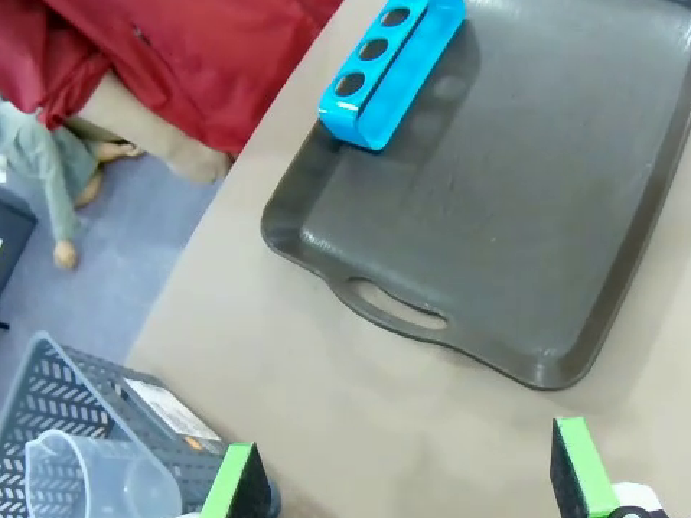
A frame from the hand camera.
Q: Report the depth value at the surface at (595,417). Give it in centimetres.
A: 30.5 centimetres
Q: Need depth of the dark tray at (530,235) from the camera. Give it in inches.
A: 14.2 inches
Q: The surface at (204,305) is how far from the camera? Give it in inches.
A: 18.8 inches
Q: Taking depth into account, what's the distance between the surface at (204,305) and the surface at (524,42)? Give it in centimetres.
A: 37.6 centimetres
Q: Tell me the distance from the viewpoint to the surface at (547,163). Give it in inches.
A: 14.7 inches
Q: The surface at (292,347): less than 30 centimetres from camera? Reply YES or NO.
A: NO
